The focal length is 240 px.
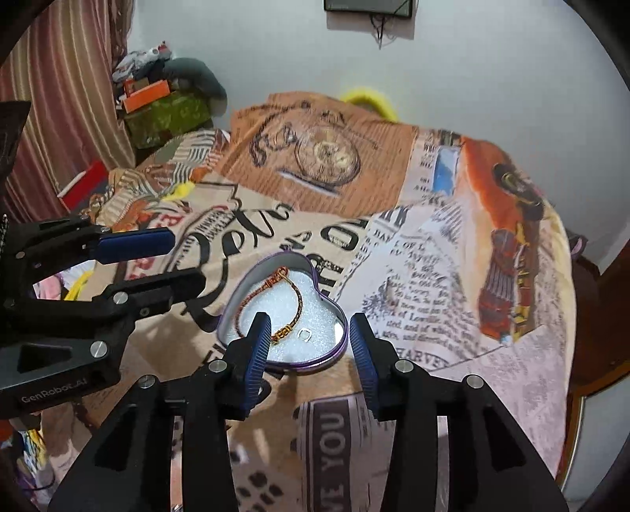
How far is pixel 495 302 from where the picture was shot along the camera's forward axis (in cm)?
22.0

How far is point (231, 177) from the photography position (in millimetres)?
425

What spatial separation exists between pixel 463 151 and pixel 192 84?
57.48 inches

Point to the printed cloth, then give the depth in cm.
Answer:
[433, 275], 22.5 cm

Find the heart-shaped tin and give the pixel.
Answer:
(267, 307)

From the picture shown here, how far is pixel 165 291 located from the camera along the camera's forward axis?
0.327 feet

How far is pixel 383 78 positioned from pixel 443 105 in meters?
0.315

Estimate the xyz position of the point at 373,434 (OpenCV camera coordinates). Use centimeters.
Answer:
(4.3, 11.2, 12.3)

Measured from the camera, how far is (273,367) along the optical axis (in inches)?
6.60

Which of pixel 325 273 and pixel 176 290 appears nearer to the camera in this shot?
pixel 176 290

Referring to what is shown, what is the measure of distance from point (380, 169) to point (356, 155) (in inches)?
2.21

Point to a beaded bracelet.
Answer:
[293,299]

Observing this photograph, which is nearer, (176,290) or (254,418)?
(176,290)

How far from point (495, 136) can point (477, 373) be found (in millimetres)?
1247

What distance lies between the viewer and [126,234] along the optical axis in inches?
4.52

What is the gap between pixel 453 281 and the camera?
221mm

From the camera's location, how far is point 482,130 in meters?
0.833

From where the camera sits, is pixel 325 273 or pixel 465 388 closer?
pixel 465 388

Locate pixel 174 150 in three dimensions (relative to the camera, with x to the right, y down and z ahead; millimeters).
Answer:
(-556, -463, 837)

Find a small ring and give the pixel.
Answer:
[304, 335]

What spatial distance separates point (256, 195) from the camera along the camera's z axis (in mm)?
410
